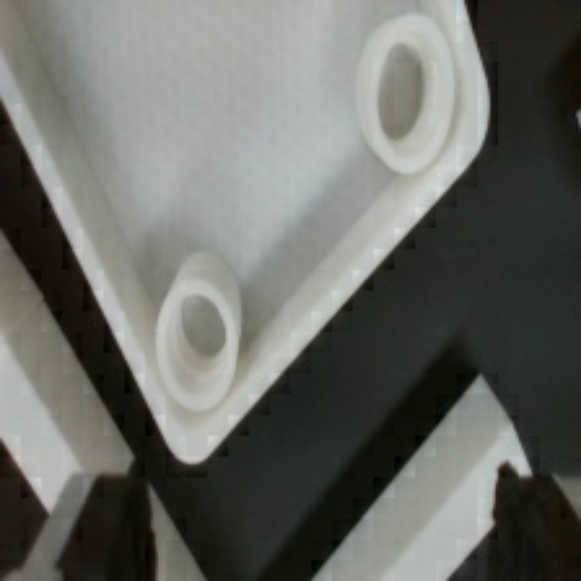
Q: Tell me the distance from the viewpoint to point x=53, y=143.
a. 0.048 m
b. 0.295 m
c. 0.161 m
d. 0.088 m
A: c. 0.161 m
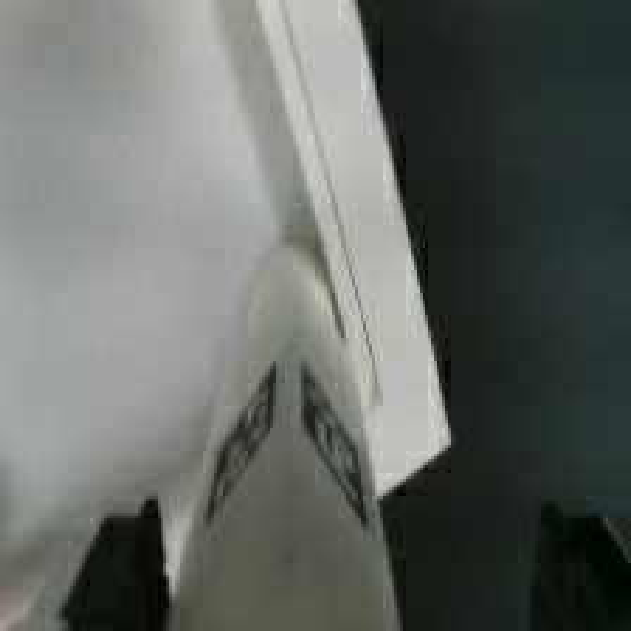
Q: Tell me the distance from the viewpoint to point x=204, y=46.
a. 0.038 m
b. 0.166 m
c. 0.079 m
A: b. 0.166 m
